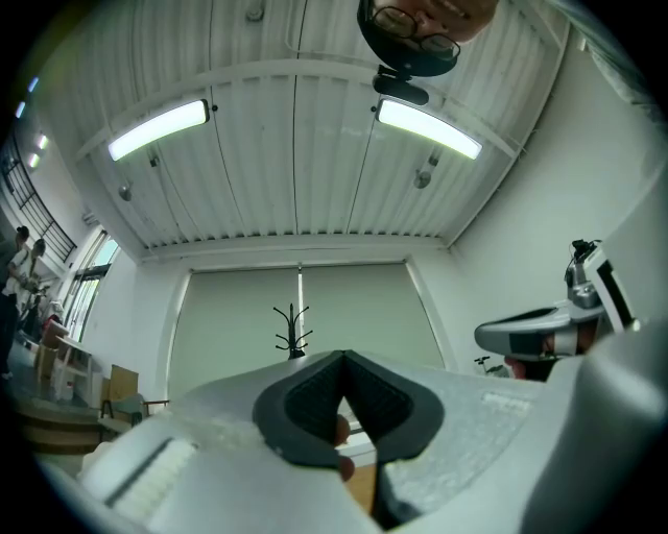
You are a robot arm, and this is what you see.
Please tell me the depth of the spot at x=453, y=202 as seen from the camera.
~1954 mm

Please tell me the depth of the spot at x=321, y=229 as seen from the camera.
~2134 mm

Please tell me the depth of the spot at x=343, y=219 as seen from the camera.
~2039 mm

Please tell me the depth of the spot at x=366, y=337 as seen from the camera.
~1745 mm

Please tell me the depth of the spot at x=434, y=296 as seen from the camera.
~1950 mm

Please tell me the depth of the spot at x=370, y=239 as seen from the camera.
~2285 mm

